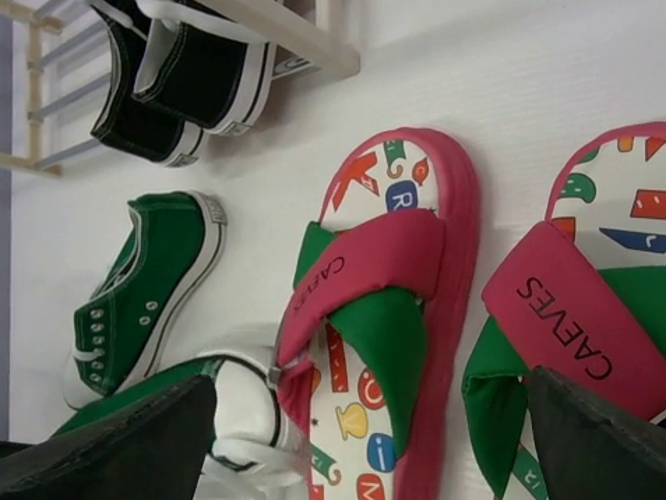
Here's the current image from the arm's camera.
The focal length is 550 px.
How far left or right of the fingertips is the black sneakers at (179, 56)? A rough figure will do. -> left: 123 mm
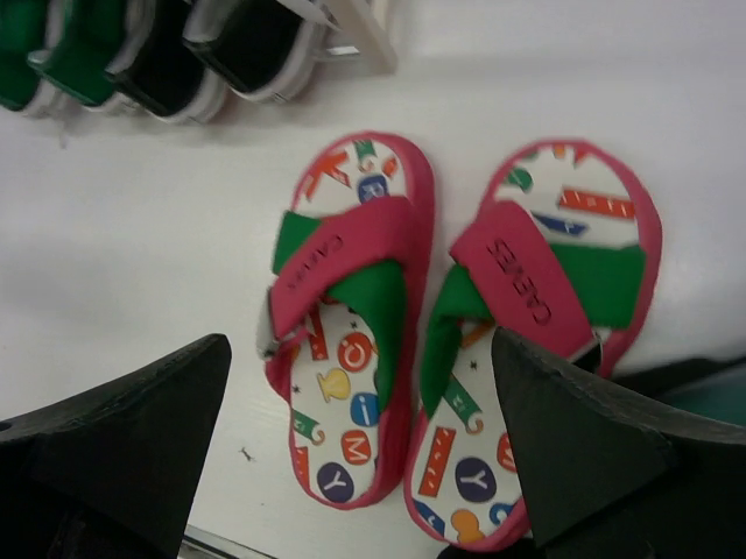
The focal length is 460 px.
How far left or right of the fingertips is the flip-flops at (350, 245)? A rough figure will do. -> left: 8 mm
